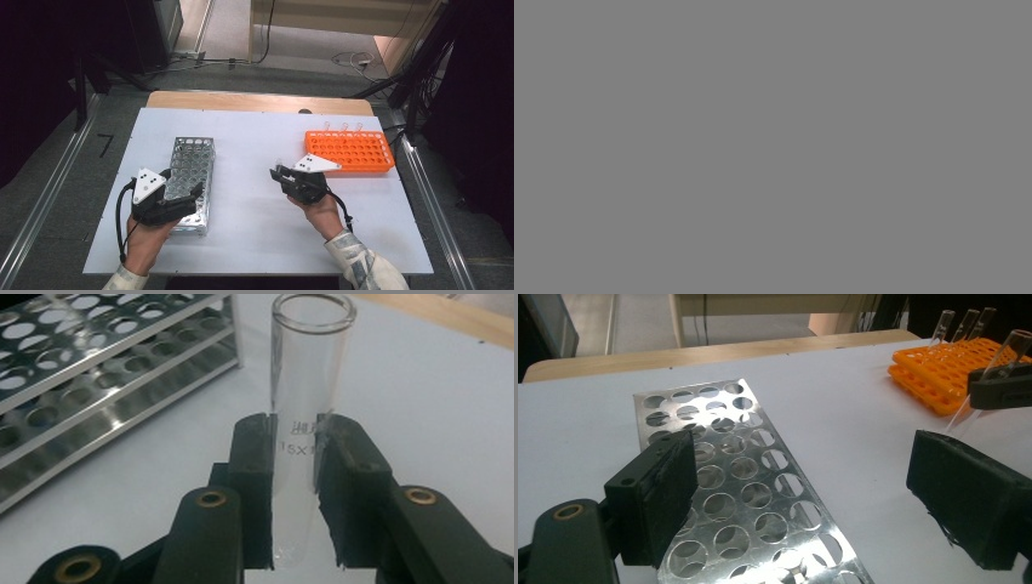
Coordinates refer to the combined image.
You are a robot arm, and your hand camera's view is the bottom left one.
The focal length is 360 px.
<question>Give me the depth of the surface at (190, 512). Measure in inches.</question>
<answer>2.7 in.</answer>
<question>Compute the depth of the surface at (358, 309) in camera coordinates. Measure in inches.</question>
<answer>14.7 in.</answer>
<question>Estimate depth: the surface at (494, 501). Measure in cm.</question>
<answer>21.1 cm.</answer>
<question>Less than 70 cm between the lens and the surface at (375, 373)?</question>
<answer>Yep.</answer>
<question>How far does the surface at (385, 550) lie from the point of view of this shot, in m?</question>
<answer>0.077 m.</answer>
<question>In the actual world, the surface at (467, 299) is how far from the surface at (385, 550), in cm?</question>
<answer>203.6 cm.</answer>
